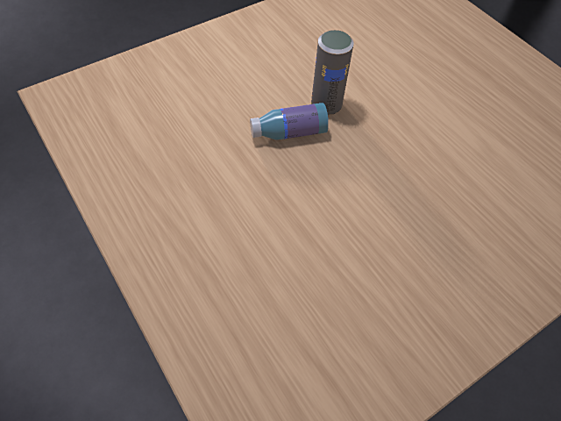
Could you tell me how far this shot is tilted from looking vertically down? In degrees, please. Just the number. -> 33
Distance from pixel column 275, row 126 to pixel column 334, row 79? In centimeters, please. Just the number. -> 11.6
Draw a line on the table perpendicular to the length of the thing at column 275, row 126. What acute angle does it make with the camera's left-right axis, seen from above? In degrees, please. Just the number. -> 75
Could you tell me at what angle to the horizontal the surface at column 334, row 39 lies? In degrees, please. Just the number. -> 0
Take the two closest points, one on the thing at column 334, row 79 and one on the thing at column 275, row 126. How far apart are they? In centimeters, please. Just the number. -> 0.6
